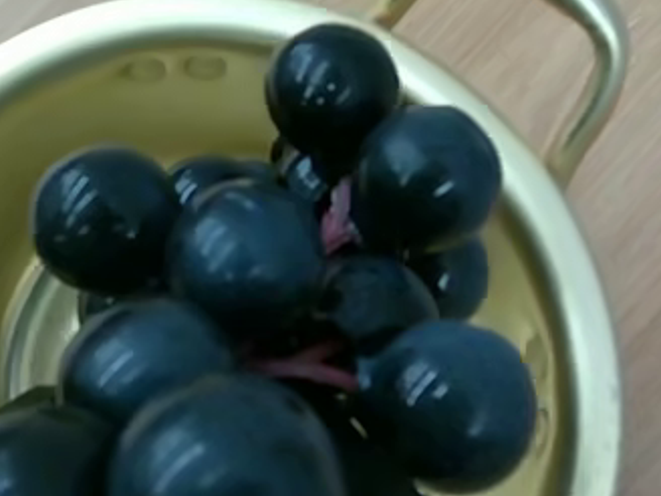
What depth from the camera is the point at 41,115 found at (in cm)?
17.1

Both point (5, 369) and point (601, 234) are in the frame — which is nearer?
point (5, 369)

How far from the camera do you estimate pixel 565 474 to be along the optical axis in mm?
151

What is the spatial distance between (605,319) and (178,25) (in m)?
0.106

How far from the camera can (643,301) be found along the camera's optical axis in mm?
232

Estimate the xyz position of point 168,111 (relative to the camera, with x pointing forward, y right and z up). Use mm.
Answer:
(189, -40, 34)

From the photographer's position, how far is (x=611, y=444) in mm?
150

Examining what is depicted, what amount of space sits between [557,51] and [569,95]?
1.5 centimetres

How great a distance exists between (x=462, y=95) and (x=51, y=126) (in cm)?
9.3

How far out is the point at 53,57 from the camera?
16.4 centimetres

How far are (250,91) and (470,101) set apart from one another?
2.05 inches

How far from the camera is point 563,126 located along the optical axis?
9.50 inches

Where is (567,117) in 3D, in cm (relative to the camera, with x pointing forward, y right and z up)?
(24.2, 7.2, 4.0)

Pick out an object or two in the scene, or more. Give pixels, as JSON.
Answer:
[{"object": "grapes", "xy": [262, 301]}]

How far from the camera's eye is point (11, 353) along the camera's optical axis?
0.213 m

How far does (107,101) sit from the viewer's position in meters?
0.179
